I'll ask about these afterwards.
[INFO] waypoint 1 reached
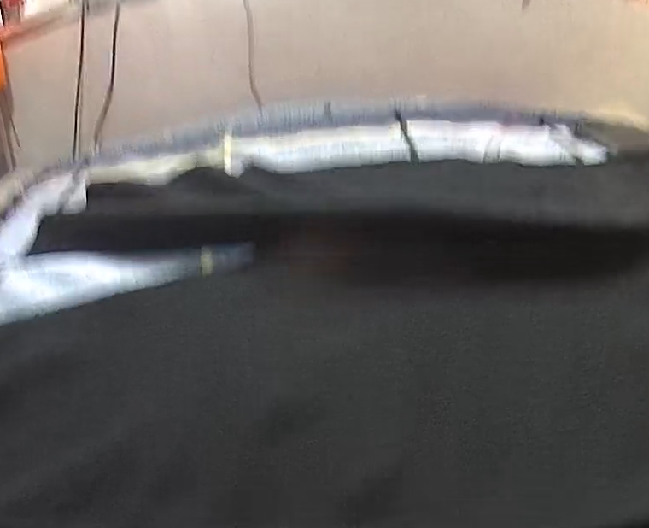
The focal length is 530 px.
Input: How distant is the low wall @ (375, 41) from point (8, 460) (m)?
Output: The distance of point (8, 460) from the low wall @ (375, 41) is about 0.675 m.
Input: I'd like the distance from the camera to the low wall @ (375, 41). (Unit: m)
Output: The camera is separated from the low wall @ (375, 41) by 0.700 m.
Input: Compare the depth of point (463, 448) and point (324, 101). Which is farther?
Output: In this photo, of point (463, 448) and point (324, 101), the more distant one is point (324, 101).
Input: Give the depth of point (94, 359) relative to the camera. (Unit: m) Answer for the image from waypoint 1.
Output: As far as I can tell, point (94, 359) is 0.252 m from the camera.
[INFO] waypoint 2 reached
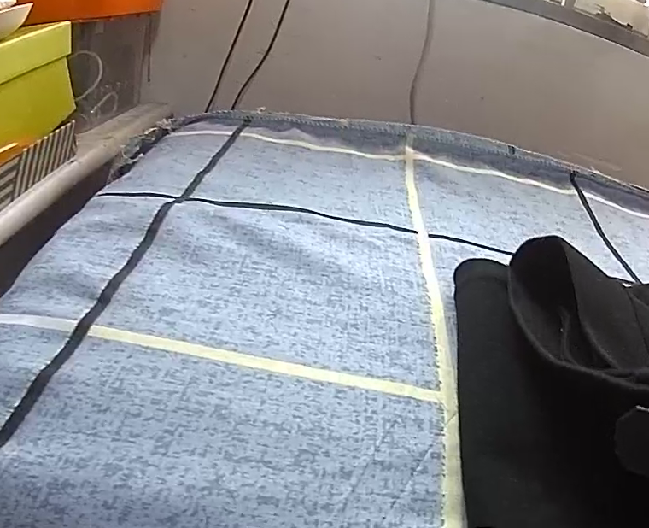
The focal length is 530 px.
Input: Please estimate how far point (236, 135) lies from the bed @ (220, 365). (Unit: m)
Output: The direct distance between point (236, 135) and the bed @ (220, 365) works out to 0.324 m.
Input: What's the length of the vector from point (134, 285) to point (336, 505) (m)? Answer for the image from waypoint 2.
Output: distance from point (134, 285) to point (336, 505) is roughly 0.154 m
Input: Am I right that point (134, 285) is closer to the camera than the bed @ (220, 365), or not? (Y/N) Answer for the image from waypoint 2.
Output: N
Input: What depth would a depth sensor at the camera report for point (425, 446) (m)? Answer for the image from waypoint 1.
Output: From the lens, point (425, 446) is about 0.188 m away.
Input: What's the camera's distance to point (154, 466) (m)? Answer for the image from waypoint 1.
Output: The photo places point (154, 466) at a depth of 0.191 m.
